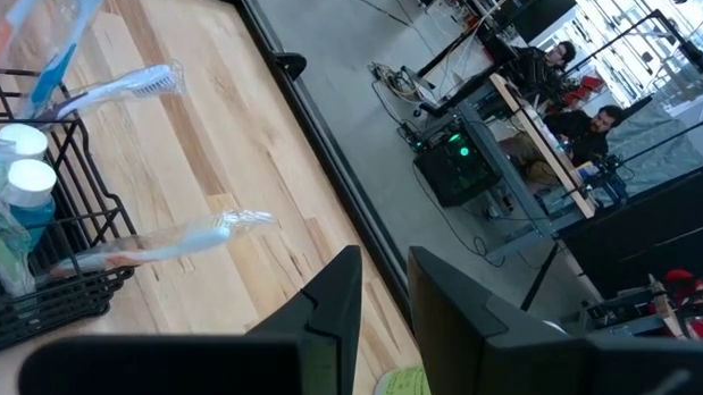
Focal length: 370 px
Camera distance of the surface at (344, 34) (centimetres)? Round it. 354 centimetres
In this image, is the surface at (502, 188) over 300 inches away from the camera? no
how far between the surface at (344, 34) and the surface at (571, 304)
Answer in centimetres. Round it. 347 centimetres
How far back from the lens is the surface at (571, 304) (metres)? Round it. 3.64 metres
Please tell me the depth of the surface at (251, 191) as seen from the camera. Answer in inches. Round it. 19 inches
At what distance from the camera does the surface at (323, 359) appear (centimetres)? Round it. 4 centimetres
